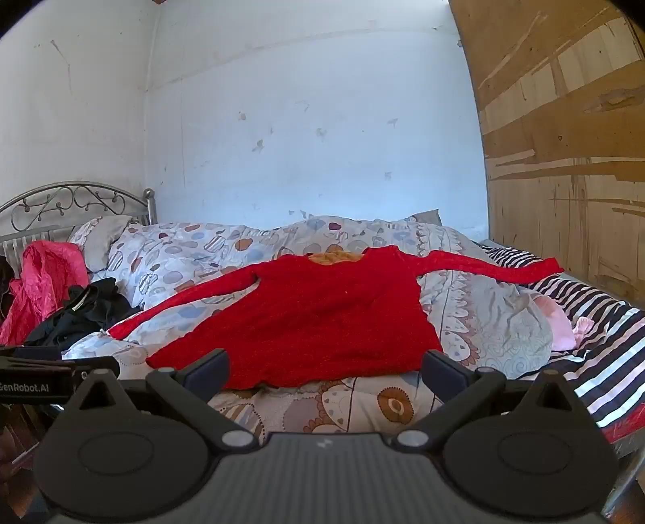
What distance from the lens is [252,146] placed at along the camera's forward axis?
1.688 meters

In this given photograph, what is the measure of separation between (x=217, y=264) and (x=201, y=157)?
1.283m

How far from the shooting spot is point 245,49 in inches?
59.59

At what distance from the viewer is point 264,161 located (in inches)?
66.95

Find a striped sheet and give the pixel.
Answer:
(605, 335)

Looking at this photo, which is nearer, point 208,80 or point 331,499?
point 331,499

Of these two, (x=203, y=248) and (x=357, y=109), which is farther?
(x=357, y=109)

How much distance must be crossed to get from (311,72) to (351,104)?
34.3 cm

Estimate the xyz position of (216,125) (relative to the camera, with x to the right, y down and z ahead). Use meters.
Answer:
(-0.723, -1.021, 1.684)

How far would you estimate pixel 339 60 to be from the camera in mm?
1458

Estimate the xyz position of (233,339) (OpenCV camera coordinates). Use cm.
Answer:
(-13.2, 8.5, 40.8)

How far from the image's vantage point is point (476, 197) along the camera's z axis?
1.530 metres

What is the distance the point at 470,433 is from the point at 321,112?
1831 mm

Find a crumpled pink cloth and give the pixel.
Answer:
(44, 282)

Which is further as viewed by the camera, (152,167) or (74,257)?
(152,167)

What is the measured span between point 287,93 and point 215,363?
188.4cm

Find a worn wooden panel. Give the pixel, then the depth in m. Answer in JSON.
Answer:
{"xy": [564, 161], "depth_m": 0.690}

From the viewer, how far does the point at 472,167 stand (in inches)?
58.64

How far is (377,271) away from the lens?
0.629m

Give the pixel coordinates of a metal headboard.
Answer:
(73, 202)

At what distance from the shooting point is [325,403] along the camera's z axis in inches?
10.77
